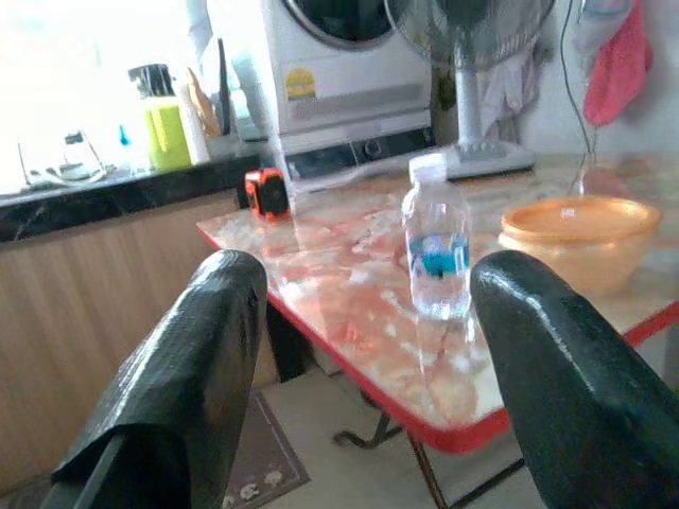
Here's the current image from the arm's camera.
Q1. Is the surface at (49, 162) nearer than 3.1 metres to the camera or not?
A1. yep

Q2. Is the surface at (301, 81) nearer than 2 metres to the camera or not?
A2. yep

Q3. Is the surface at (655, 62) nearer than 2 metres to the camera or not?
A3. yep

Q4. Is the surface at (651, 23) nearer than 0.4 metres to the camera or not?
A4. nope

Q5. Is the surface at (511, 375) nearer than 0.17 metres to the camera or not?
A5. yep

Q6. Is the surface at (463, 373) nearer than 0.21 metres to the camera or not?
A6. nope

